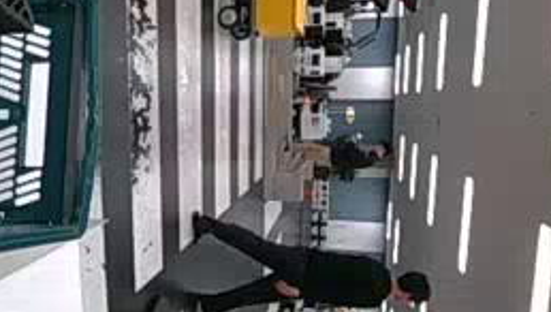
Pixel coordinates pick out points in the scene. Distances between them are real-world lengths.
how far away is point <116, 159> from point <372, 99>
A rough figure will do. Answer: Looks like 1198 cm.
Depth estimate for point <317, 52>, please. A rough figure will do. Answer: I'd say 906 cm.
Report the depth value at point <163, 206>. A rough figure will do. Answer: Depth: 290 cm.
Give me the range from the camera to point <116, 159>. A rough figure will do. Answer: Roughly 225 cm from the viewpoint.
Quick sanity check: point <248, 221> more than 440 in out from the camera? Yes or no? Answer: no
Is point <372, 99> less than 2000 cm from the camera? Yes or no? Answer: yes
